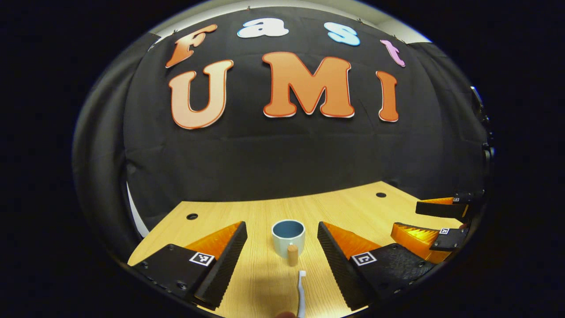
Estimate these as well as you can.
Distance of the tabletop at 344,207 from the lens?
19.0 inches
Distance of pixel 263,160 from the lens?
21.1 inches
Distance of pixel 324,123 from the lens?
20.4 inches
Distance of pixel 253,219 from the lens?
18.4 inches
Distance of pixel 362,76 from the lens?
17.9 inches
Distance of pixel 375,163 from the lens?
23.3 inches
